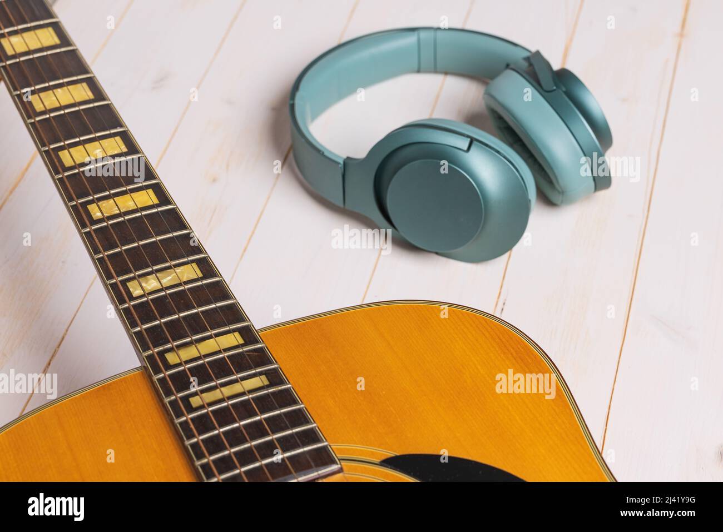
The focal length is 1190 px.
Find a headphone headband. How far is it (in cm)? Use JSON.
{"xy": [378, 69], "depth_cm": 70.5}
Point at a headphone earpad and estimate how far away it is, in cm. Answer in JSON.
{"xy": [538, 137], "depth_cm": 61.3}
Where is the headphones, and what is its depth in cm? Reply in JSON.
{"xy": [450, 154], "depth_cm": 58.4}
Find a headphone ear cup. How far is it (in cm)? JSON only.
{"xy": [447, 189], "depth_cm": 59.1}
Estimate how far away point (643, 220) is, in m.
0.662
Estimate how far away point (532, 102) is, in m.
0.617
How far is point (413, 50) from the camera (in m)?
0.708
